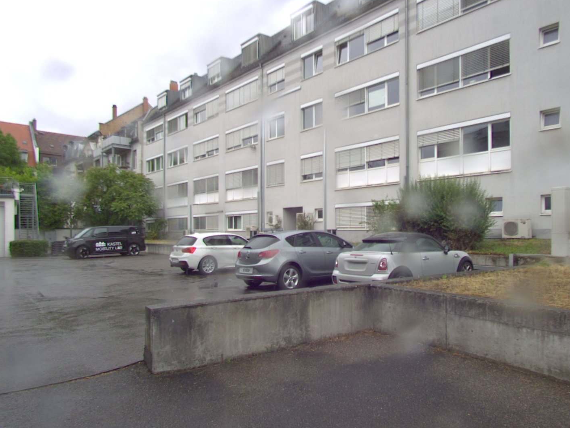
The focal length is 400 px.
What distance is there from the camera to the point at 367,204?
20.9m

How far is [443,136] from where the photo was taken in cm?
1773

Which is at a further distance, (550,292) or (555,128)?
(555,128)

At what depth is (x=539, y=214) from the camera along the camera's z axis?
14639 mm

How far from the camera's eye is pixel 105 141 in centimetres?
5307

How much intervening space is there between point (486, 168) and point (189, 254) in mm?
12209

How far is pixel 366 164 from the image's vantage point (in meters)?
21.1

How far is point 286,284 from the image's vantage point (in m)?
9.63

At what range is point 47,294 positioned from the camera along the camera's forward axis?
32.8 feet

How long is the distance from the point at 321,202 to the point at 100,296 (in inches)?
599

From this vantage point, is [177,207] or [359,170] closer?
[359,170]

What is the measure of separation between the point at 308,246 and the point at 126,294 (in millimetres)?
4732

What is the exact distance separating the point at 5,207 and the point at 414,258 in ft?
94.2

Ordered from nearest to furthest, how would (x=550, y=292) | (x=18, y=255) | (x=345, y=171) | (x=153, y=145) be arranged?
(x=550, y=292) < (x=345, y=171) < (x=18, y=255) < (x=153, y=145)

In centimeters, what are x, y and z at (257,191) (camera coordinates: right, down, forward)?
(-194, -155, 2854)

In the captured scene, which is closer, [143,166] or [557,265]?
[557,265]

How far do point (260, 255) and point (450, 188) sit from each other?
264 inches

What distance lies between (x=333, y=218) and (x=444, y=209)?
10.6 metres

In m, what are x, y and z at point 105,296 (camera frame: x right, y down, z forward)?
(-4.30, 1.92, 9.88)

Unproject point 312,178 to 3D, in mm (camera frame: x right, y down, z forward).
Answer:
(1812, -2225, 25961)

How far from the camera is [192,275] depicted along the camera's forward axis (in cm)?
1394

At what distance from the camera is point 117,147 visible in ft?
148

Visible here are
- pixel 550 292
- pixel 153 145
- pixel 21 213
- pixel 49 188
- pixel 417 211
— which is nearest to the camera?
pixel 550 292
